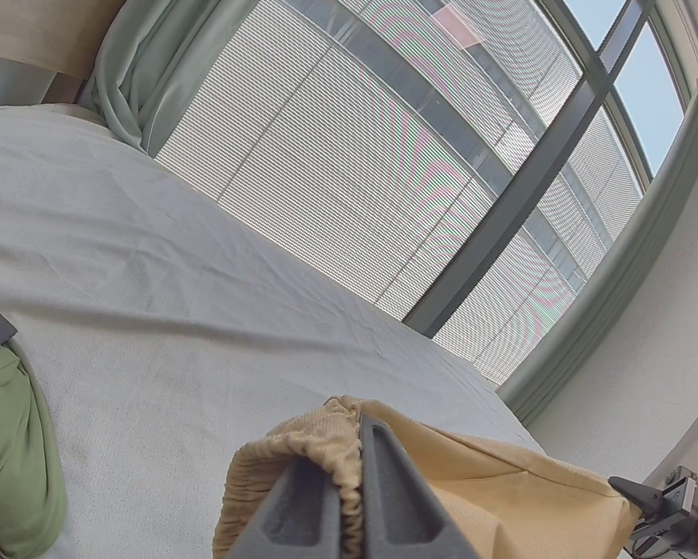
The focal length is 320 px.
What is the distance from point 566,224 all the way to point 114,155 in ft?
6.245

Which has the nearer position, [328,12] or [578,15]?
[328,12]

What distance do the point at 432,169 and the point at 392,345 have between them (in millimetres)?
742

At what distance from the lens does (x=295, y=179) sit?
1.125 m

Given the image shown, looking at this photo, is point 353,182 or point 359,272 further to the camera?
point 359,272

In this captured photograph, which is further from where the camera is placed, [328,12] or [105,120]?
[328,12]

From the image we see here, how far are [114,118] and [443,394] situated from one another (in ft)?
4.041

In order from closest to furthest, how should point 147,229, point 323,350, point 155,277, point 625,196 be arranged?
point 155,277
point 147,229
point 323,350
point 625,196

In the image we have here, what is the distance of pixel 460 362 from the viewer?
141.8 centimetres

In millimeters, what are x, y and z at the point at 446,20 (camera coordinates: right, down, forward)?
(397, -1018, 1002)

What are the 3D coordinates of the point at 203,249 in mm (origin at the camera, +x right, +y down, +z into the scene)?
(-302, -59, 626)

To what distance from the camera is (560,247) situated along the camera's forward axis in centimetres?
149.8

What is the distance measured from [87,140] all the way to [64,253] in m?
0.497

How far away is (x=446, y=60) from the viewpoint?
1.074 metres

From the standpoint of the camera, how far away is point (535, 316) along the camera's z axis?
162.3cm

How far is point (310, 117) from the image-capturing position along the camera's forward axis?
3.422 feet

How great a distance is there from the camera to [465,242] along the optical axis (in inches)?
57.26

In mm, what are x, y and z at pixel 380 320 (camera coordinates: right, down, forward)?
(109, 143, 1119)

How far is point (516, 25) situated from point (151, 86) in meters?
1.501

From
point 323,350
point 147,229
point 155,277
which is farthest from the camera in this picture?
point 323,350

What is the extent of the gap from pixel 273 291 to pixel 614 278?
6.123 ft

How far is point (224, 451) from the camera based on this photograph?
28.7cm

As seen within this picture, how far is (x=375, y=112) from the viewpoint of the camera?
109.5cm
